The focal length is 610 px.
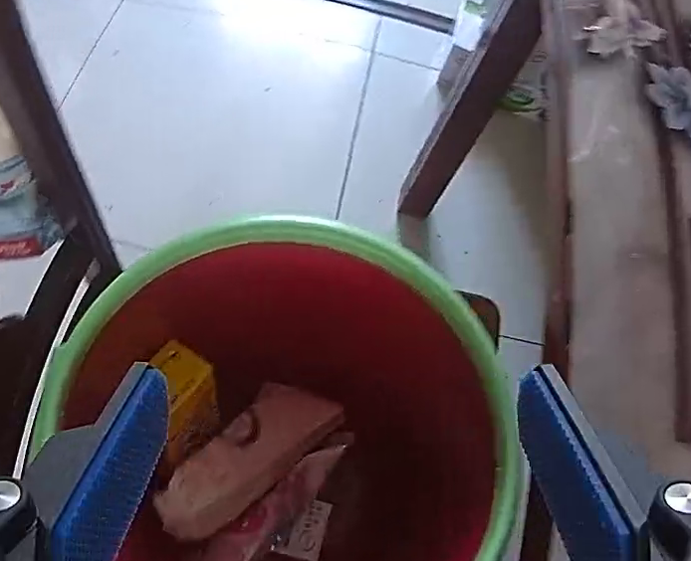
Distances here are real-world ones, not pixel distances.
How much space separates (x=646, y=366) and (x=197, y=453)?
0.296 metres

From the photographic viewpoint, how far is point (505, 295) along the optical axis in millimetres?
1107

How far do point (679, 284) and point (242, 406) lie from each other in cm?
32.3

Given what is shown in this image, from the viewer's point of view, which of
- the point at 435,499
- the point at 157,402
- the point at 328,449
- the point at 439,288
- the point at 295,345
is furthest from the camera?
the point at 328,449

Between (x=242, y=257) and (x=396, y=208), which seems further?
(x=396, y=208)

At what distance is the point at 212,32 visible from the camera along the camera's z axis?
123.6cm

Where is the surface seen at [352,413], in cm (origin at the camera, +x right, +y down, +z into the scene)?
(0.6, 10.5, 47.4)

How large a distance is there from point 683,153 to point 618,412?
0.534ft

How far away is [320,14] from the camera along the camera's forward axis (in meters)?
1.314

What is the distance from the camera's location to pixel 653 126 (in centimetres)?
31.4

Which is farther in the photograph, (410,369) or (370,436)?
(370,436)

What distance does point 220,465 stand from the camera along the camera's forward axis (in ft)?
1.337

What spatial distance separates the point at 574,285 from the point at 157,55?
112.6cm

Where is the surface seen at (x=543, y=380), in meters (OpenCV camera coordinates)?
(0.037, 0.019, 0.109)

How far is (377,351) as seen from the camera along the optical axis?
0.393 m

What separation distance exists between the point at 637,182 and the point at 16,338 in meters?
0.421

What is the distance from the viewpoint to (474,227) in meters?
1.154

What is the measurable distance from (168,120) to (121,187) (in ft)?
0.566

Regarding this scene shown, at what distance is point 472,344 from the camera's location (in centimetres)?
32.0

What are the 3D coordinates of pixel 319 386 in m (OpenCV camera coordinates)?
(-0.020, 0.081, 0.465)

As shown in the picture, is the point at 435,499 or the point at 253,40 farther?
the point at 253,40

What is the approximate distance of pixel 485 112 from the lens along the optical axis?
0.844m

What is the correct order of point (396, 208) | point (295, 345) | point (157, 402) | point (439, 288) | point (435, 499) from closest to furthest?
point (157, 402) < point (439, 288) < point (435, 499) < point (295, 345) < point (396, 208)
